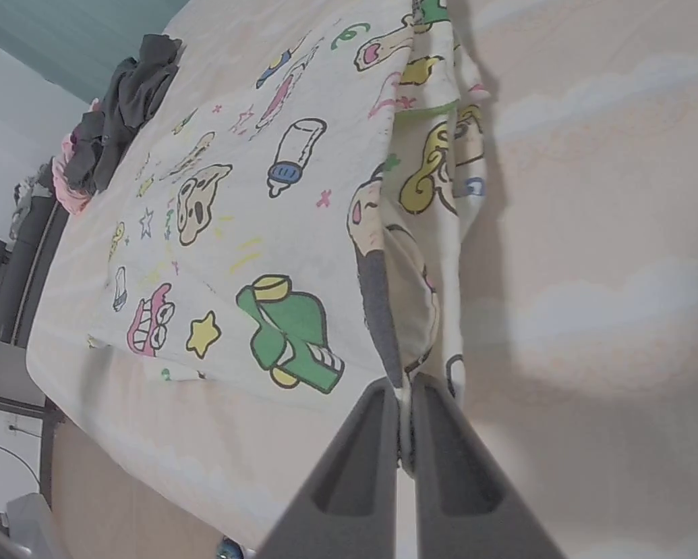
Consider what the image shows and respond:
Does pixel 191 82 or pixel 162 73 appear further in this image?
pixel 162 73

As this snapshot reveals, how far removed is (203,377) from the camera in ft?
0.638

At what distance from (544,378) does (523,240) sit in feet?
0.143

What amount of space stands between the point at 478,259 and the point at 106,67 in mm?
2552

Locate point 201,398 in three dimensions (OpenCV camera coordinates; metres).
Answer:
(-0.083, 0.069, 0.195)

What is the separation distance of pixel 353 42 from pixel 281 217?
88 millimetres

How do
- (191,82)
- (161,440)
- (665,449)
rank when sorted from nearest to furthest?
(665,449)
(161,440)
(191,82)

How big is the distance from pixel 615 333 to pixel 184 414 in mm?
220

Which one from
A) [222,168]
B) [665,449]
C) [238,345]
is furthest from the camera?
[222,168]

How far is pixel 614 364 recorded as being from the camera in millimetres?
79

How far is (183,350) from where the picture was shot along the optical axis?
157 millimetres

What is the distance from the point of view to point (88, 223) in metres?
0.605

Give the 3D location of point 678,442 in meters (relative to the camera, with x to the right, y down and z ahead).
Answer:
(0.082, 0.048, 0.066)

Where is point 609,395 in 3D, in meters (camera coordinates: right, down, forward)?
(0.068, 0.035, 0.080)

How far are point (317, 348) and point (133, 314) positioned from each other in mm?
148

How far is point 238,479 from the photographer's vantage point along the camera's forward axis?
16.4 centimetres

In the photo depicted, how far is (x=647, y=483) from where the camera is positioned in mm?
69

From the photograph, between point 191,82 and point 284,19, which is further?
point 191,82

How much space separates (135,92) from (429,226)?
68.2 centimetres

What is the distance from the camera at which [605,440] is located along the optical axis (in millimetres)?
78

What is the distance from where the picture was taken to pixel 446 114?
0.349 ft

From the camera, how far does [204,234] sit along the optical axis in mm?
151

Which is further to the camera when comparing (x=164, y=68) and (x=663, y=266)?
(x=164, y=68)
